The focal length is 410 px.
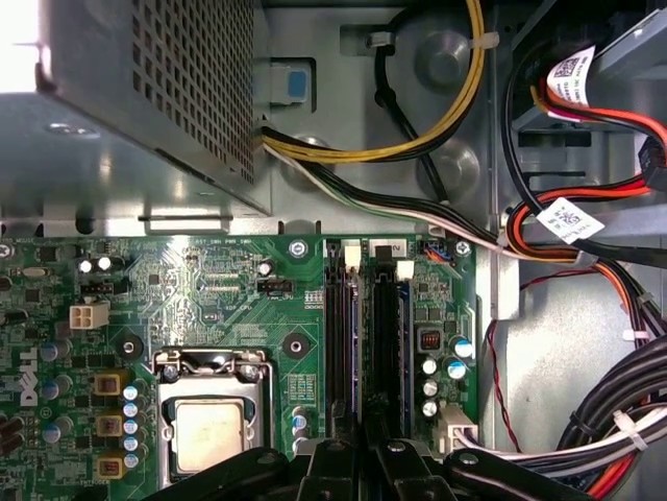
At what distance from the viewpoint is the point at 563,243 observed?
163 millimetres

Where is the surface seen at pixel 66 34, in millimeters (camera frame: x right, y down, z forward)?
(-30, -25, 45)

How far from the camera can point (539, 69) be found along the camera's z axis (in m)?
0.14

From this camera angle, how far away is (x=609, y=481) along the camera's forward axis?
132 mm

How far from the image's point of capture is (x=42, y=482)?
184 mm

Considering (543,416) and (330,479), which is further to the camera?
(543,416)

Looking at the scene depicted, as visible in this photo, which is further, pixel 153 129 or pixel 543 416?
pixel 543 416

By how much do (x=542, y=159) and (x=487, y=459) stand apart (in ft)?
0.46

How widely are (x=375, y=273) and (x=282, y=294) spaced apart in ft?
0.14

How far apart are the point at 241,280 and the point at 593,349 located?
17.1 centimetres

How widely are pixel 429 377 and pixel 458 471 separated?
0.08 metres

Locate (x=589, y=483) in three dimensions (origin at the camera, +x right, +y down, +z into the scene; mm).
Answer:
(84, 74, 134)

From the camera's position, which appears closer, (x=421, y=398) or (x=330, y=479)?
(x=330, y=479)

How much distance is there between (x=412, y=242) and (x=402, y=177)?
3.2 centimetres

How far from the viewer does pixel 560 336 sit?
0.20 meters

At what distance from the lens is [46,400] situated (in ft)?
0.60

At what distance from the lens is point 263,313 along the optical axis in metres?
0.18

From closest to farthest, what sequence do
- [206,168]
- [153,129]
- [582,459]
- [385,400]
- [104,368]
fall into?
[153,129], [206,168], [582,459], [385,400], [104,368]

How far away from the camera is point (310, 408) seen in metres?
0.18

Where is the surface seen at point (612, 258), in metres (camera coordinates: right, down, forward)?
(0.084, 0.001, 0.123)

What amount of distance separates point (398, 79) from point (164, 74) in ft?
0.47

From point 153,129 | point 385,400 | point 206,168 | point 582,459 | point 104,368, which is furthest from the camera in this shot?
point 104,368

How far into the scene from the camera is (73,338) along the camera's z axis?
0.604 ft
